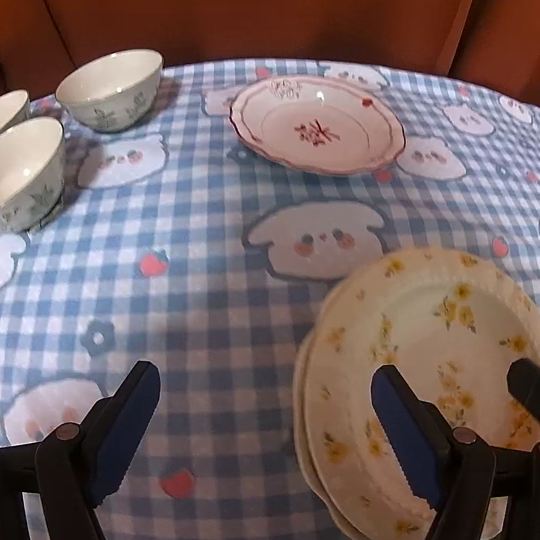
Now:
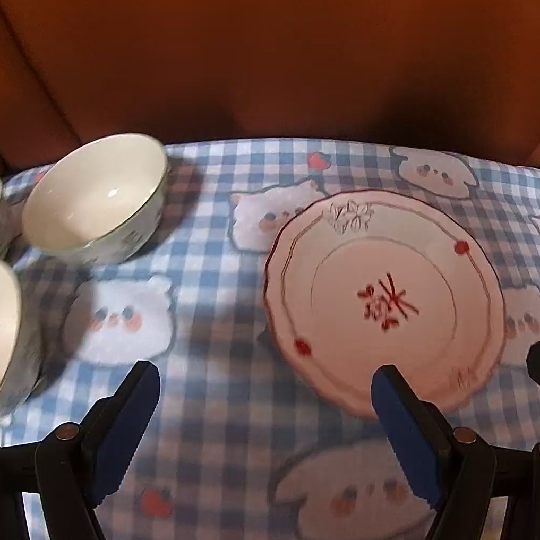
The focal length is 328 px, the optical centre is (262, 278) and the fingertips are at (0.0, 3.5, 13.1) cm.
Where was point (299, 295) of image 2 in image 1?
[253, 124]
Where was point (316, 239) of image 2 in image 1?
[262, 100]
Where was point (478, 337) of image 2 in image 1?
[383, 143]
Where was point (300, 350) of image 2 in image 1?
[256, 141]
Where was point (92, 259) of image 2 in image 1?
[110, 113]
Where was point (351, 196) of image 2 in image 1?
[285, 78]
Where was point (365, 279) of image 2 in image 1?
[299, 121]
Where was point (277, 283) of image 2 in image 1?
[238, 114]
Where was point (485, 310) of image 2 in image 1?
[387, 130]
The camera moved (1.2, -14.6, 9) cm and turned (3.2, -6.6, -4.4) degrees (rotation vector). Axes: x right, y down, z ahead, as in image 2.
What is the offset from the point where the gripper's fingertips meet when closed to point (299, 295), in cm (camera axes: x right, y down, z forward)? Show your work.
In image 1: (253, 124)
Lens distortion: too large to triangulate
Depth by eye ~ 21.7 cm
Right of the camera = (x - centre x) * depth / focal length = (299 - 262) * 21.7 / 328 = 2.4 cm
Down from the camera = (y - centre y) * depth / focal length = (295 - 278) * 21.7 / 328 = 1.1 cm
Offset = (right, down, depth) - fingertips = (2.4, 1.1, 21.7) - (0.0, 3.5, 13.1) = (2.4, -2.4, 8.6) cm
Between the fingers? no
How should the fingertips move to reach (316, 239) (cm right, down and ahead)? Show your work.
In image 1: (262, 100)
Lens distortion: too large to triangulate
Depth by eye ~ 23.6 cm
Right of the camera = (x - centre x) * depth / focal length = (316 - 262) * 23.6 / 328 = 3.9 cm
Down from the camera = (y - centre y) * depth / focal length = (239 - 278) * 23.6 / 328 = -2.8 cm
Offset = (right, down, depth) - fingertips = (3.9, -2.8, 23.6) - (0.0, 3.5, 13.1) = (3.9, -6.3, 10.5) cm
Between the fingers? no
